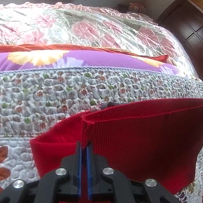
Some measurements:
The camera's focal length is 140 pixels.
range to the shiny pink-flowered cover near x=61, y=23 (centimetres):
79.1
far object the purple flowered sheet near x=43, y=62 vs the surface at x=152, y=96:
surface at x=152, y=96
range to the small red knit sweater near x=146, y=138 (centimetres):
14.5
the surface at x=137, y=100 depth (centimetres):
36.0
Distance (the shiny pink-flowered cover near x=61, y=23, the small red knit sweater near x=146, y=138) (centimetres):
91.4
